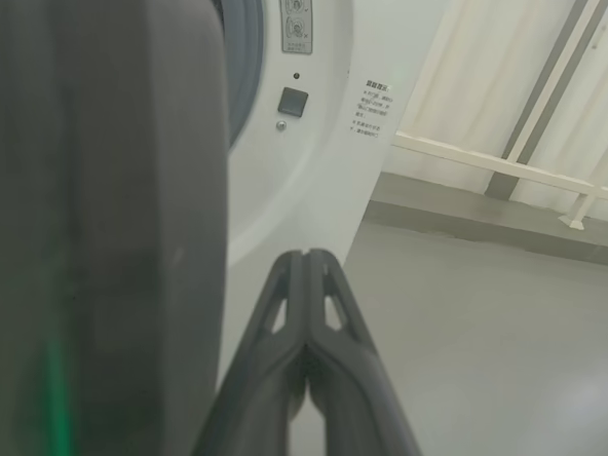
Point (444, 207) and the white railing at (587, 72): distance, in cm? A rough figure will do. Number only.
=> 64
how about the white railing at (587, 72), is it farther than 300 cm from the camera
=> No
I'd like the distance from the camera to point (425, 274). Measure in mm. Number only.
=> 1271
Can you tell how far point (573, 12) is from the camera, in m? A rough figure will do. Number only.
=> 1.45
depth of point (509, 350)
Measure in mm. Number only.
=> 1084
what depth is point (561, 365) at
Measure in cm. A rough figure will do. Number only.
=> 109
